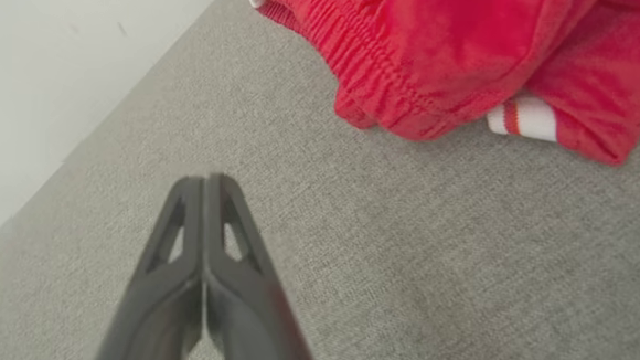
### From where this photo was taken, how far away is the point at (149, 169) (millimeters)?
around 359 millimeters

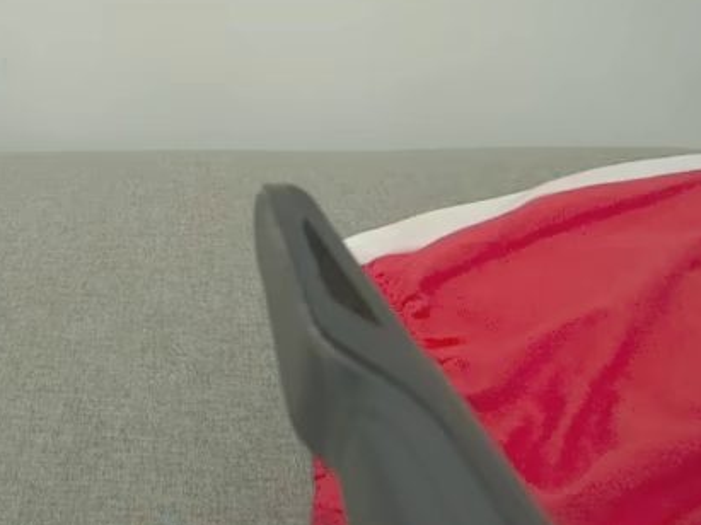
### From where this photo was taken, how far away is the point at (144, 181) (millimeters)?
around 417 millimeters

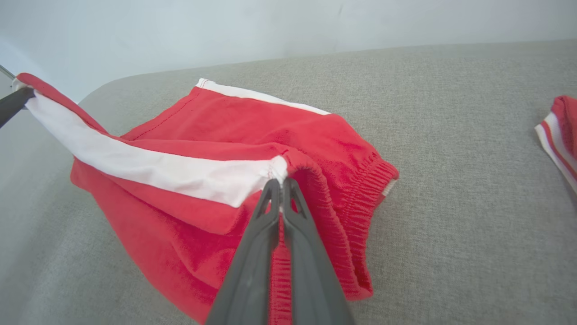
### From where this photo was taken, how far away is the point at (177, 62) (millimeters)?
around 565 millimeters

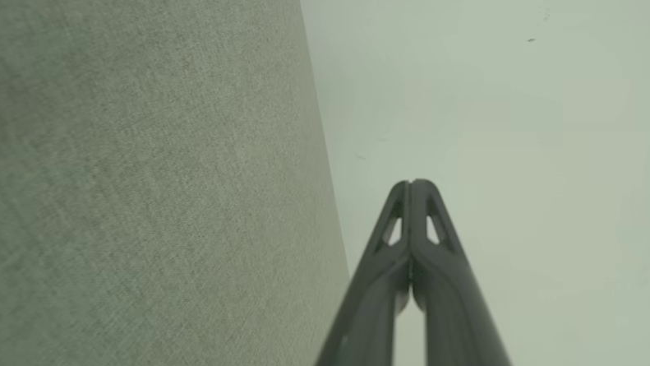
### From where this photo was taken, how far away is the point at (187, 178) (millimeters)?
around 238 millimeters

